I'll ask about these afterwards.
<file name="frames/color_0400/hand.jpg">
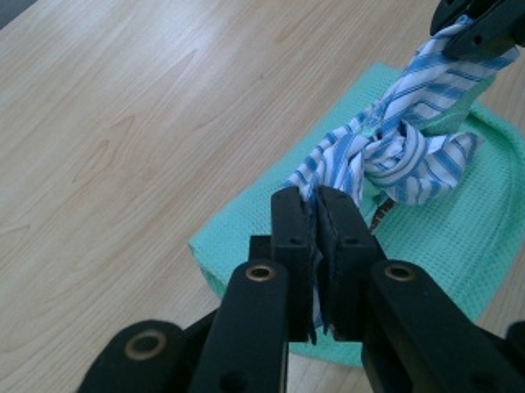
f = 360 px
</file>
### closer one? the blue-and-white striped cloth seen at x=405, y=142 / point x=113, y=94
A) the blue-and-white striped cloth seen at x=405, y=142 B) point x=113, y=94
A)

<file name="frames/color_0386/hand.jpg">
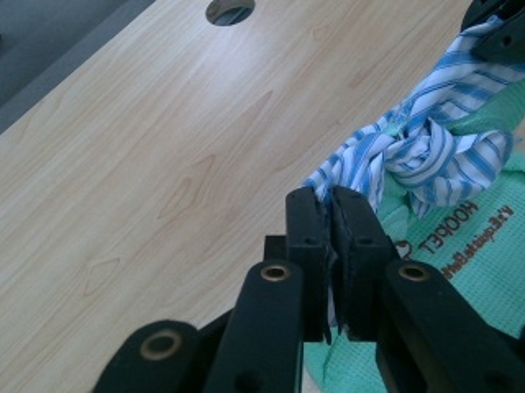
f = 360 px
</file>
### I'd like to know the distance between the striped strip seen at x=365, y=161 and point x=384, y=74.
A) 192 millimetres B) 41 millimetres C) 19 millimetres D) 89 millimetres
A)

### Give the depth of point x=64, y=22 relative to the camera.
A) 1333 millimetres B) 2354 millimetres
A)

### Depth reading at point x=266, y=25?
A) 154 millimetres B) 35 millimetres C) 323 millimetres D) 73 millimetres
C)

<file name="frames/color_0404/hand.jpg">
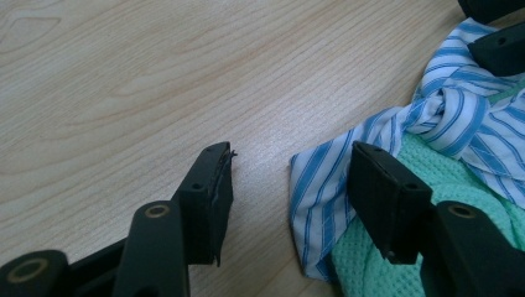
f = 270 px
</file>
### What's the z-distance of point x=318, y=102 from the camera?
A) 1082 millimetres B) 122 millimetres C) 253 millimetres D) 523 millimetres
B)

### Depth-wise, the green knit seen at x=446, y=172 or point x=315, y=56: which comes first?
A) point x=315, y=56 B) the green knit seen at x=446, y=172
B)

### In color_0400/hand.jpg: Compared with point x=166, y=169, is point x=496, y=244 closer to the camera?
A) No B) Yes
B)

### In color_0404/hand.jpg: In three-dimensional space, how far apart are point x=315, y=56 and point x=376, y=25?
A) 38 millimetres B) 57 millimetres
A)

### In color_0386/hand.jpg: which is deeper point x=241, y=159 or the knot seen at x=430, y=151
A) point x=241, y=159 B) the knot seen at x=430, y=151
A)

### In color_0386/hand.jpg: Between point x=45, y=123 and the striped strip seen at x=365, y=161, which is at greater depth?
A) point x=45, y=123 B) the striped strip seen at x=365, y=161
A)

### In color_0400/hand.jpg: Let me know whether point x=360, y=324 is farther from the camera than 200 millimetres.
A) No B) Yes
A)

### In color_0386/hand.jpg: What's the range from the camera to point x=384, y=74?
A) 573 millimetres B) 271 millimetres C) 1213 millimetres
B)

